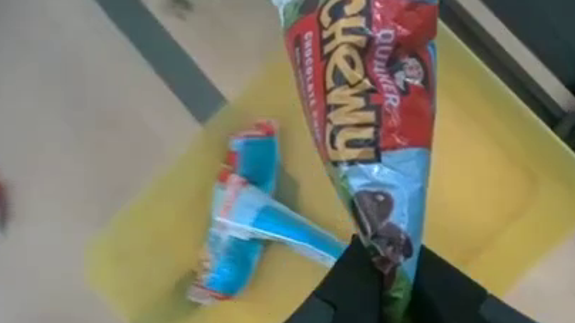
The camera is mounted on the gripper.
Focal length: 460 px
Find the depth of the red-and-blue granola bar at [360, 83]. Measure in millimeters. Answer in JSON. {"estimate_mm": 84}
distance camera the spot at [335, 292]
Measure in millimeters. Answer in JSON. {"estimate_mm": 72}
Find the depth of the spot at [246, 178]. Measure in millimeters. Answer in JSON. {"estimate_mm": 315}
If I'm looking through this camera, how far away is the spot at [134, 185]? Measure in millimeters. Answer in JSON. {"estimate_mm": 359}
